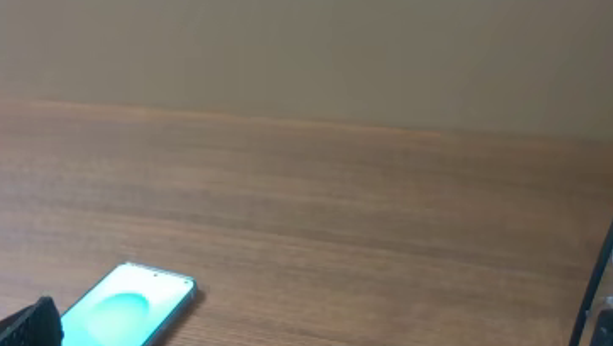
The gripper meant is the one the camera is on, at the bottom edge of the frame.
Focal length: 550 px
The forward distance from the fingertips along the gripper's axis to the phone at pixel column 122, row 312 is 20.2 cm.
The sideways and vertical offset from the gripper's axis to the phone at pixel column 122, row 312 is 13.4 cm to the left and 18.3 cm down.
